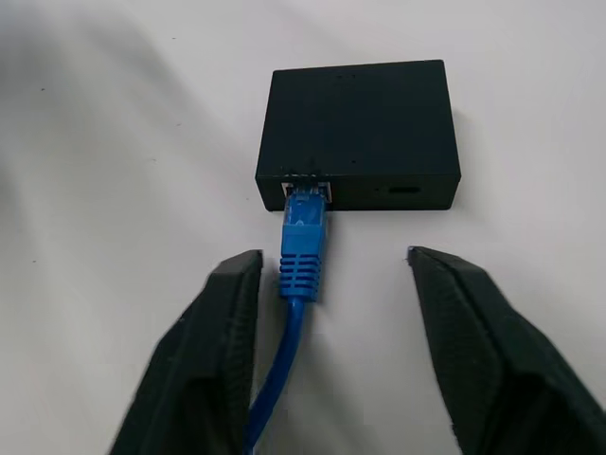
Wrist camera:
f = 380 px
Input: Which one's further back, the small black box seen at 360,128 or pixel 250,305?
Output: the small black box seen at 360,128
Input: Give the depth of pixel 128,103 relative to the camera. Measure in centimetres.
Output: about 15.0 centimetres
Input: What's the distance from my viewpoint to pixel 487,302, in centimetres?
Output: about 6.8 centimetres
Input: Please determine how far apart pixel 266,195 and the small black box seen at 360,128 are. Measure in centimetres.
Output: about 3.3 centimetres
